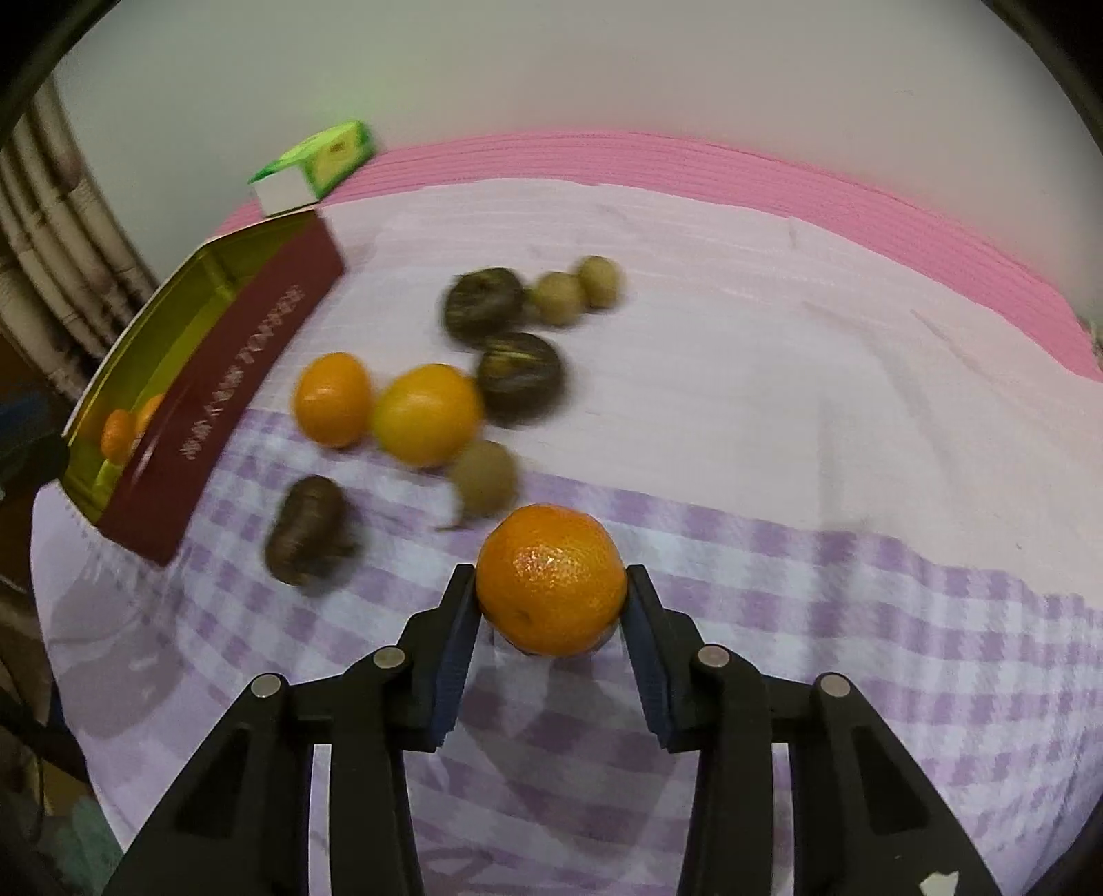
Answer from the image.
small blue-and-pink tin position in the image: Not in the image.
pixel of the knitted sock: Not in frame.
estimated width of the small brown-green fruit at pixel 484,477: 0.021 metres.
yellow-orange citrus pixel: 428,414
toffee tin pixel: 228,387
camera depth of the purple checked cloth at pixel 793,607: 0.120 metres.
